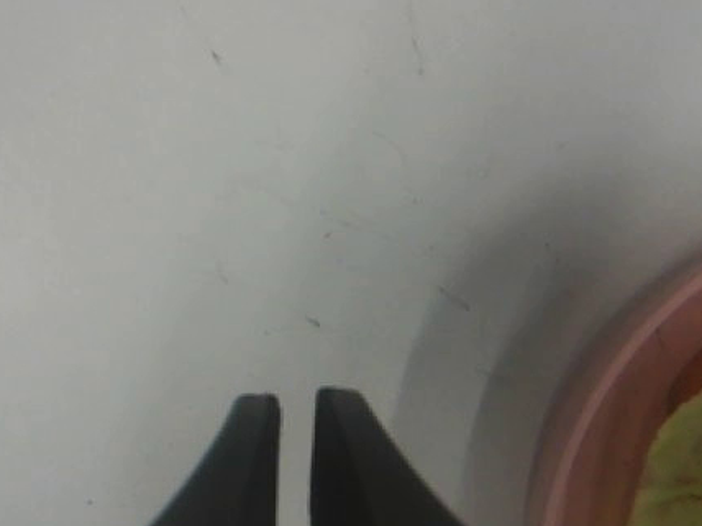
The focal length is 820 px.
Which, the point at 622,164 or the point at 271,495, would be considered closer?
the point at 271,495

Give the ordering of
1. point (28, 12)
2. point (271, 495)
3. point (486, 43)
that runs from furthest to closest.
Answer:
point (486, 43), point (28, 12), point (271, 495)

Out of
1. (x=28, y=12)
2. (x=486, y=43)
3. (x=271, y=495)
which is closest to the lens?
(x=271, y=495)

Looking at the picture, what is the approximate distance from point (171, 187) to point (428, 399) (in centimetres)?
9.7

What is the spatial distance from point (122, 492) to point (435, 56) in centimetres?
15.5

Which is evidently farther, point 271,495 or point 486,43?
point 486,43

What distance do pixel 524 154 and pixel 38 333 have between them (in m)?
0.149

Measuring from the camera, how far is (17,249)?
223 millimetres

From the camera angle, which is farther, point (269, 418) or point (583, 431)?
point (583, 431)

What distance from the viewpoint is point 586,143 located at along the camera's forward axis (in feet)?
0.818

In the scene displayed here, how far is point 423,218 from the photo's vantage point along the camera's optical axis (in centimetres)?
24.2

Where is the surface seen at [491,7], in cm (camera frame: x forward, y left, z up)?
(24.2, -4.1, 7.5)

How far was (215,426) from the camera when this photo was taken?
0.772ft

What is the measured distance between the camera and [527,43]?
9.63 inches

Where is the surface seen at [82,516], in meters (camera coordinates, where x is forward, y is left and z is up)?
(0.231, 0.076, -0.072)

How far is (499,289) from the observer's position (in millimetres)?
247

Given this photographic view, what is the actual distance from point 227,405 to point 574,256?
0.112 m

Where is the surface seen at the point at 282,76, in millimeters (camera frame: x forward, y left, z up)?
(233, 20, 54)

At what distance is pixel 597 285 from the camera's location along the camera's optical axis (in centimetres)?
25.3

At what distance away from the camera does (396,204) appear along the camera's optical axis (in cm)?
24.0

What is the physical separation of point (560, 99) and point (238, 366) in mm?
123

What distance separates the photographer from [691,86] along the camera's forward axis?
0.254m

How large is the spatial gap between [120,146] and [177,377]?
0.222 ft
